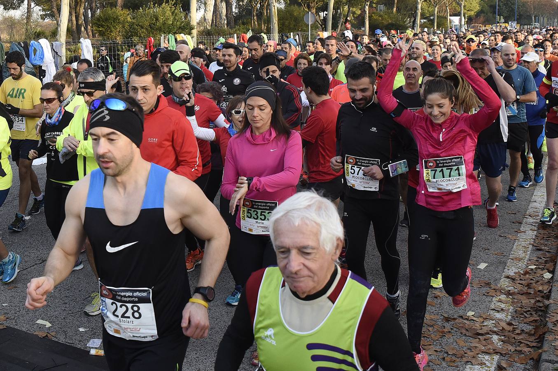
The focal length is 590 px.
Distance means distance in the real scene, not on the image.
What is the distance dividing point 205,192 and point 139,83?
228 centimetres

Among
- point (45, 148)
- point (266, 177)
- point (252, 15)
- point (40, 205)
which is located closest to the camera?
point (266, 177)

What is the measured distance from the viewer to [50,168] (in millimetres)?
5762

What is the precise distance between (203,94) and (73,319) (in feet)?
9.67

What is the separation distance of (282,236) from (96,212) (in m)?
1.04

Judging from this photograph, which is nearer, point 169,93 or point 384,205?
point 384,205

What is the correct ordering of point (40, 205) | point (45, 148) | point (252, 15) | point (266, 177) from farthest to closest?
point (252, 15) → point (40, 205) → point (45, 148) → point (266, 177)

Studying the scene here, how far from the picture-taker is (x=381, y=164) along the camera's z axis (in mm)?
4945

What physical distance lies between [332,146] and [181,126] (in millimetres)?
1669

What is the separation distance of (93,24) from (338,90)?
71.1ft

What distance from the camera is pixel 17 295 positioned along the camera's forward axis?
5684mm

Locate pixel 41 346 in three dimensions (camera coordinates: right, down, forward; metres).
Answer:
(-1.86, 1.26, 4.61)

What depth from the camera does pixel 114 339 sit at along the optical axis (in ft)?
9.78

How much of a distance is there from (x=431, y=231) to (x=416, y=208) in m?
0.26

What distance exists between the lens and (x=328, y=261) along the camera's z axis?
2.25 meters

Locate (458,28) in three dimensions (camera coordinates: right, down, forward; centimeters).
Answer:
(2308, -2019, 7562)

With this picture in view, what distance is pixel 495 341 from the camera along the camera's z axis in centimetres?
460

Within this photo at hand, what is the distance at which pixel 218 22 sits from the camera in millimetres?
45250

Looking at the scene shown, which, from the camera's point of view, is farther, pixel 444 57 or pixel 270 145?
pixel 444 57

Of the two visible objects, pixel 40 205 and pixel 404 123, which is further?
pixel 40 205

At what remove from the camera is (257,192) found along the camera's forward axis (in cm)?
450

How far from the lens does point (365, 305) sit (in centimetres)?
221

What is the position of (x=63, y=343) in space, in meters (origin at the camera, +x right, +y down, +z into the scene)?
(-1.72, 1.26, 4.69)
